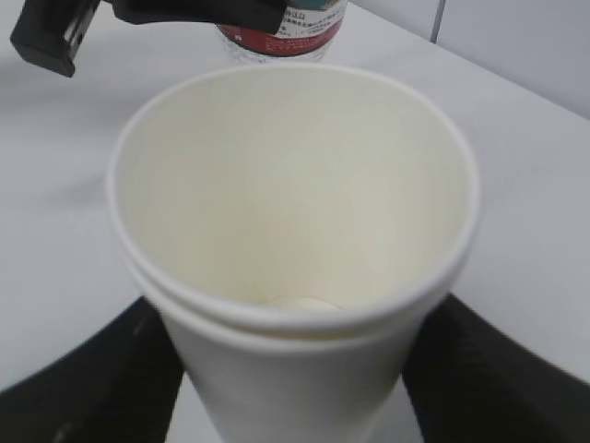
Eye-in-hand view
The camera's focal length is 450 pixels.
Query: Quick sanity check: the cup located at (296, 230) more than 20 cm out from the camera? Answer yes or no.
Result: No.
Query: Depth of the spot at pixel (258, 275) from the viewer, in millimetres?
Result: Maybe 147 mm.
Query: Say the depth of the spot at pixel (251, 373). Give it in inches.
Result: Maybe 2.9 in.
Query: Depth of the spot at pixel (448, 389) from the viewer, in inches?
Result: I'd estimate 3.4 in.
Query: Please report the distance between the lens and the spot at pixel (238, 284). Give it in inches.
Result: I'd say 5.6 in.
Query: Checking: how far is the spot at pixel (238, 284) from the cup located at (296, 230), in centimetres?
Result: approx 2.7 cm
